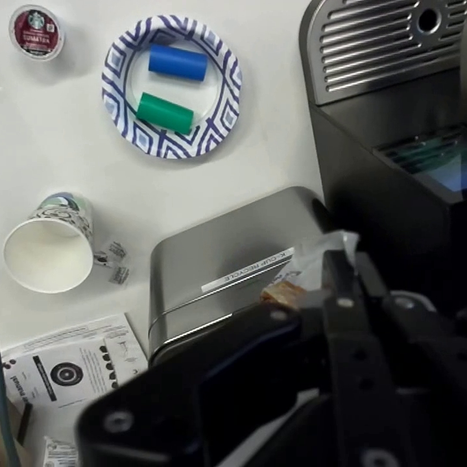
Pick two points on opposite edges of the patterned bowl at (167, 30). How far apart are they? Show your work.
Physical size: about 14.7 cm
Edges: (102, 87), (240, 87)
Size in pixels = 240 - 102 = 138 px
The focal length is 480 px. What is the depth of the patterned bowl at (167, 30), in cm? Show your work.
Distance from the camera = focal length * physical size / size in pixels = 480 * 14.7 / 138 = 51.1 cm
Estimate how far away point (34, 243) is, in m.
0.54
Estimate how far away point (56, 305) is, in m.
0.65
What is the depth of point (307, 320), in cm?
12.8
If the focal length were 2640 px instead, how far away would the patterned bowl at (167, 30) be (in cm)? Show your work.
Distance from the camera = focal length * physical size / size in pixels = 2640 * 14.7 / 138 = 281.2 cm
